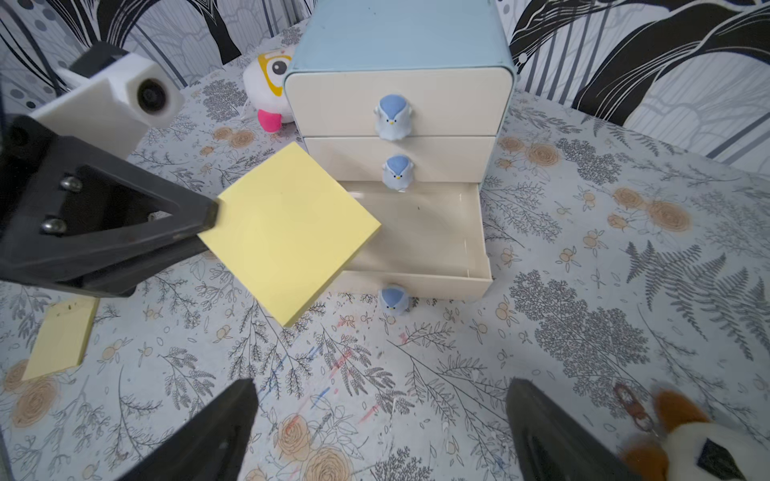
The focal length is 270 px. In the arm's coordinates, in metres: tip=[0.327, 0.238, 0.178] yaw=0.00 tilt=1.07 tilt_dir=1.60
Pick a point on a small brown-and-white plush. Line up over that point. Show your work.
Small brown-and-white plush: at (687, 437)
Going straight down, the gripper lands at: (393, 420)
Offset right in the picture ≈ 0.208 m
Offset up in the picture ≈ -0.010 m
Picture right, in the arm's axes = (cos(yaw), sin(yaw)) = (cos(0.00), sin(0.00)) = (1.000, 0.000)
Picture up, in the arm's axes = (-sin(yaw), cos(yaw)) = (0.000, 1.000)
Move = offset right × picture right + offset up × picture up = 0.208 × (1.000, 0.000) + (-0.010) × (0.000, 1.000) = (0.208, -0.010) m
New position = tip + move = (0.327, 0.238) + (0.208, -0.010) = (0.535, 0.228) m
Length of the move = √(0.208² + (-0.010)²) = 0.208 m
Lined up before the move (within 0.02 m)? 0.208 ≥ 0.02, so no
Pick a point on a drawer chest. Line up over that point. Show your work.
Drawer chest: at (400, 41)
Going straight down, the gripper lands at: (393, 420)
Offset right in the picture ≈ 0.014 m
Offset up in the picture ≈ 0.221 m
Picture right, in the arm's axes = (cos(yaw), sin(yaw)) = (cos(0.00), sin(0.00)) = (1.000, 0.000)
Picture up, in the arm's axes = (-sin(yaw), cos(yaw)) = (0.000, 1.000)
Move = offset right × picture right + offset up × picture up = 0.014 × (1.000, 0.000) + 0.221 × (0.000, 1.000) = (0.014, 0.221) m
New position = tip + move = (0.327, 0.238) + (0.014, 0.221) = (0.341, 0.459) m
Length of the move = √(0.014² + 0.221²) = 0.221 m
Lined up before the move (within 0.02 m)? 0.221 ≥ 0.02, so no
